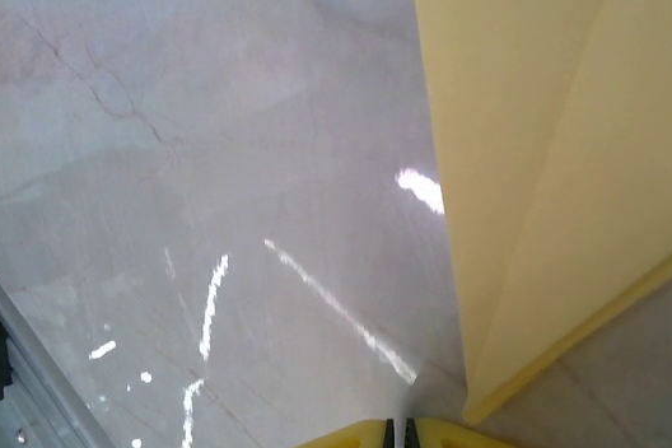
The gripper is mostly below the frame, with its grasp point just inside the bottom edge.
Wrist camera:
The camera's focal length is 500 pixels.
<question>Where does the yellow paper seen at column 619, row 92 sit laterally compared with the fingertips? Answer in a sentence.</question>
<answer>Relative to the jaws, the side-to-side position of the yellow paper seen at column 619, row 92 is 2.4 cm to the right.</answer>
